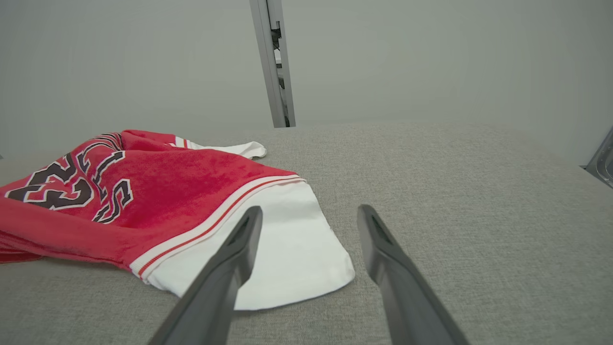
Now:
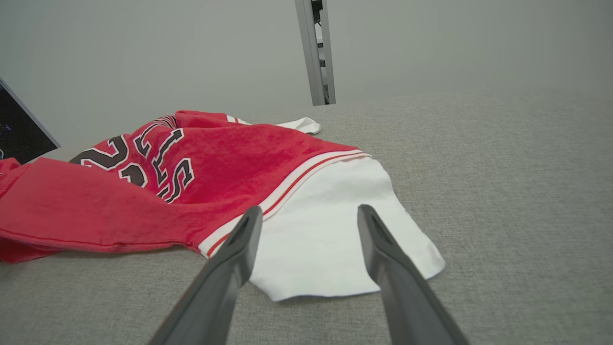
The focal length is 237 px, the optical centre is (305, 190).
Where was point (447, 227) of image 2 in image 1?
[360, 248]
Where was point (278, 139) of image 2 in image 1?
[220, 163]
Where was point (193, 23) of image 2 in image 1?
[153, 39]
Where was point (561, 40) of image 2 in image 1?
[491, 76]
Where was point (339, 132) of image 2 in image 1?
[284, 156]
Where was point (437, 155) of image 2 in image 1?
[364, 182]
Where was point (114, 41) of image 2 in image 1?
[68, 50]
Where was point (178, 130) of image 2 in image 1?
[119, 152]
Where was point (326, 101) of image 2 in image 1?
[287, 120]
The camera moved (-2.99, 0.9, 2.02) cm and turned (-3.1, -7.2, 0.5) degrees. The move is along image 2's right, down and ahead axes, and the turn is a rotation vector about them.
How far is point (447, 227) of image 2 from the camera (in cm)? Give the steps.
Same point in image 1: (360, 248)
Lens distortion: small
With the camera's turn undone = (360, 248) rotated by (3.1, 7.2, -0.5) degrees = (392, 236)
Shift in x = 392 - 447 = -55 px
Pixels from centre = 392 - 305 = 87 px
Depth = (focal length * move right - pixels from centre * move ahead) / shift = (237 * (-2.99) - 87 * 2.02) / (-55) = (-708.63 - 175.74) / (-55) = -884.37 / (-55) = 16.1 cm
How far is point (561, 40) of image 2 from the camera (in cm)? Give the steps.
Same point in image 1: (491, 76)
Lens distortion: too large to triangulate
Depth ~ 49.3 cm
